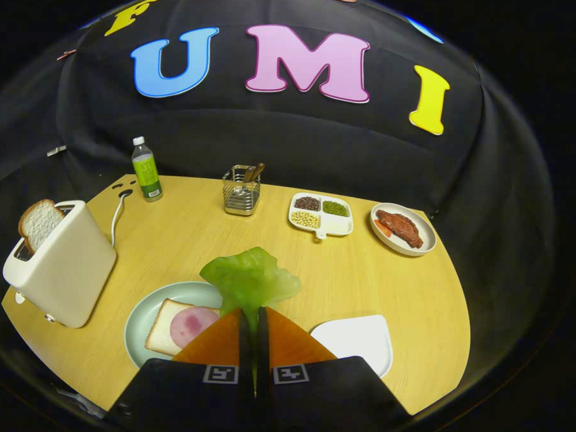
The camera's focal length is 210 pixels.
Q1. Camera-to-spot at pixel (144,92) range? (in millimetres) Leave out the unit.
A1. 477

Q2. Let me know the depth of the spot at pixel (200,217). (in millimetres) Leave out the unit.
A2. 490

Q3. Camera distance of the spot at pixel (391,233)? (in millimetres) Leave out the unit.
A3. 497

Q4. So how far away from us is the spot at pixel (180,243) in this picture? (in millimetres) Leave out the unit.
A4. 404

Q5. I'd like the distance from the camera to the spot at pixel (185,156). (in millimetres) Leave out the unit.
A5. 658

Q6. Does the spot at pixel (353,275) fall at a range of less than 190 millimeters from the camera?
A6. Nope.

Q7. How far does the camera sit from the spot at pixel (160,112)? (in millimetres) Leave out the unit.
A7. 544

